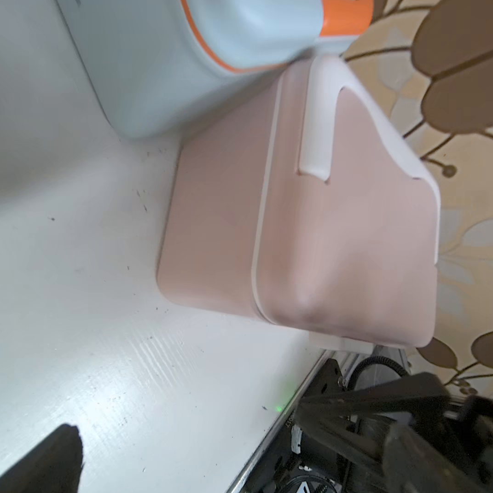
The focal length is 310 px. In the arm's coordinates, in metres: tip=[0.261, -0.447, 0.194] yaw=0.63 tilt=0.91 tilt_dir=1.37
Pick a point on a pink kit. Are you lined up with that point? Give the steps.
Pink kit: at (301, 234)
Going straight down, the gripper lands at: (68, 360)
Error right in the picture ≈ 0.067 m
Error up in the picture ≈ 0.071 m
Picture right, in the arm's axes = (cos(yaw), sin(yaw)) = (cos(0.63), sin(0.63)) = (0.808, 0.589)
Picture up, in the arm's axes = (-sin(yaw), cos(yaw)) = (-0.589, 0.808)
Move = error right × picture right + error up × picture up = 0.067 × (0.808, 0.589) + 0.071 × (-0.589, 0.808) = (0.012, 0.097) m
Target = tip + move = (0.261, -0.447) + (0.012, 0.097) = (0.273, -0.350) m
Length of the move = √(0.012² + 0.097²) = 0.098 m
Lined up (within 0.02 m)? 0.098 ≥ 0.02, so no
